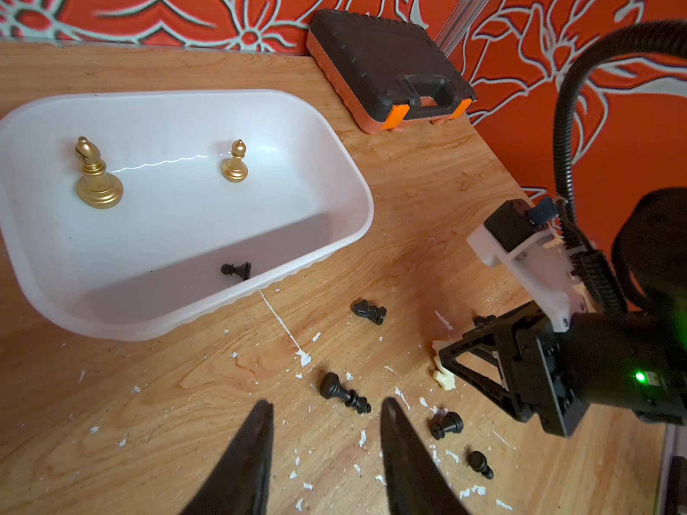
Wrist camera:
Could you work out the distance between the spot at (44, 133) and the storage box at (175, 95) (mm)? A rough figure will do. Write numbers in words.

Eighty-eight millimetres

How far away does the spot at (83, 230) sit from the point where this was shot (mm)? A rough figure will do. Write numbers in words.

Two hundred three millimetres

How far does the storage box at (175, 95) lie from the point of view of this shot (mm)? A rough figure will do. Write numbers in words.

Two hundred sixteen millimetres

